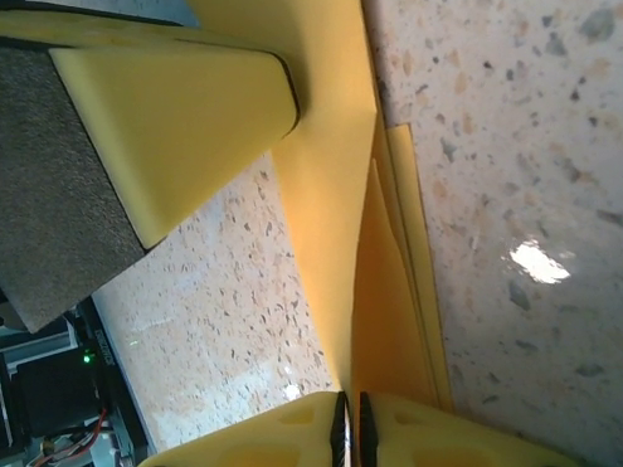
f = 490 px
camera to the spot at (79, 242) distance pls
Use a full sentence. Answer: From the lens, the spot at (79, 242) is about 8.6cm away.
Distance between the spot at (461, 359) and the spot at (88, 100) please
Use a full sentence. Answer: The spot at (461, 359) and the spot at (88, 100) sit about 6.9cm from each other.
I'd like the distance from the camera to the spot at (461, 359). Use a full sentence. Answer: In this image, the depth of the spot at (461, 359) is roughly 7.9cm.
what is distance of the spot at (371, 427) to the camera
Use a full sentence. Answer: The distance between the camera and the spot at (371, 427) comes out to 7.5cm.
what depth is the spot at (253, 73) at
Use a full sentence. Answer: As far as I can tell, the spot at (253, 73) is 9.0cm from the camera.
